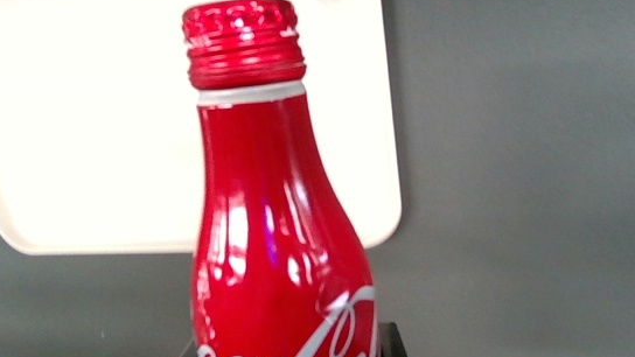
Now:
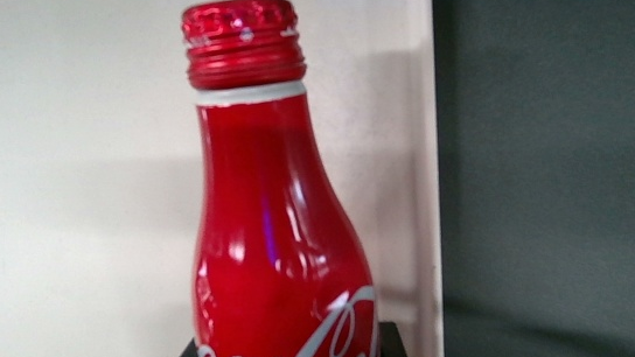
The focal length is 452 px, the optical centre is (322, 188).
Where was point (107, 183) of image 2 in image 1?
[178, 43]
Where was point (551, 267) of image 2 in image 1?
[445, 60]
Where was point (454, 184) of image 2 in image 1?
[391, 18]
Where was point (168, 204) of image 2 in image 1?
hidden
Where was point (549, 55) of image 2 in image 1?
out of view
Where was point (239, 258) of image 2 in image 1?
moved
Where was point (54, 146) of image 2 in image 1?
[138, 22]
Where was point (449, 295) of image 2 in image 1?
[392, 85]
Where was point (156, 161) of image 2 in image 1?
hidden
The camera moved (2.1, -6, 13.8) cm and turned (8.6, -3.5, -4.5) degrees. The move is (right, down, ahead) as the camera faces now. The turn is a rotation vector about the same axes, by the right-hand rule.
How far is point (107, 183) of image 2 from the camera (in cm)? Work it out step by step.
In image 1: (178, 43)
Lens distortion: small
Without the rotation = (178, 43) rotated by (-8.6, 3.5, 4.5) degrees = (221, 107)
Parallax in x = 221 − 107 = 114 px
Pixels from centre = 221 − 322 = -101 px
Depth = (focal length × move right − pixels from centre × move ahead) / parallax = (452 × 2.1 − (-101) × 13.8) / 114 = (949.2 − (-1393.8)) / 114 = 2343 / 114 = 20.6 cm
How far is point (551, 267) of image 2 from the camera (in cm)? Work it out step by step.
In image 1: (445, 60)
Lens distortion: small
Without the rotation = (445, 60) rotated by (-8.6, 3.5, 4.5) degrees = (478, 140)
Parallax in y = 140 − 267 = -127 px
Pixels from centre = 140 − 188 = -48 px
Depth = (focal length × move down − pixels from centre × move ahead) / parallax = (452 × (-6) − (-48) × 13.8) / (-127) = (-2712 − (-662.4)) / (-127) = -2049.6 / (-127) = 16.1 cm
